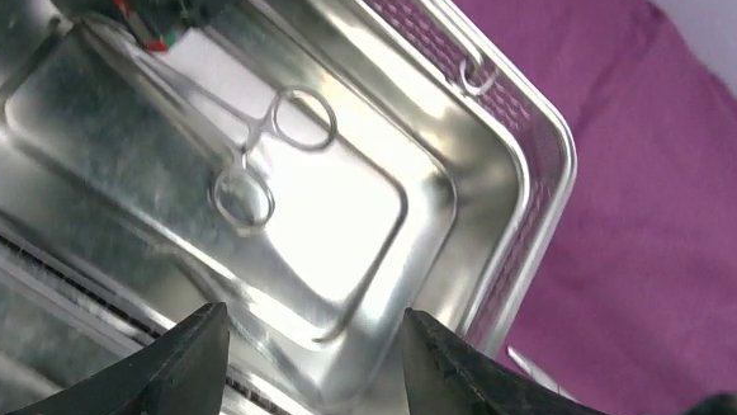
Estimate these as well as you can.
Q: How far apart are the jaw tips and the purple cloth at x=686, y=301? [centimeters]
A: 34.3cm
